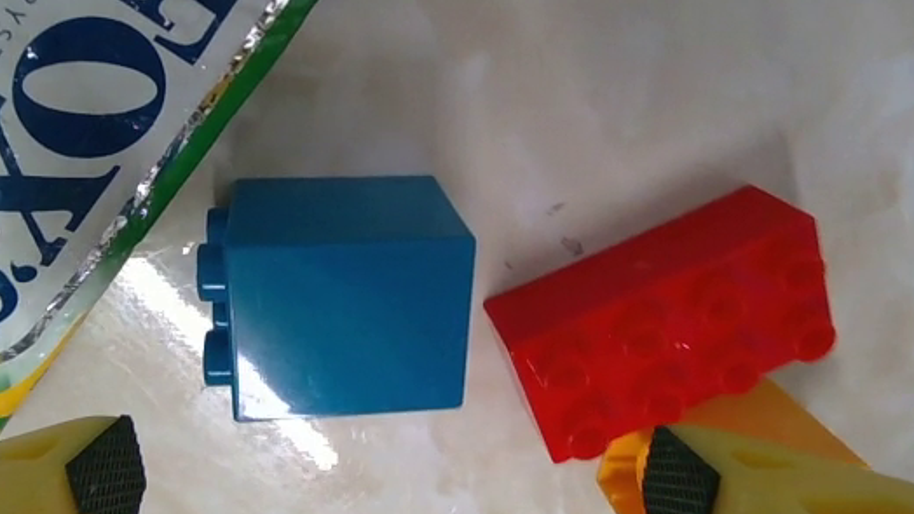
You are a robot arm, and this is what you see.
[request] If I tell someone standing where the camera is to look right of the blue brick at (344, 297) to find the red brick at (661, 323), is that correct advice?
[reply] Yes
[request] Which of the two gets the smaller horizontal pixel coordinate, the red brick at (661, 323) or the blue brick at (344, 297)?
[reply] The blue brick
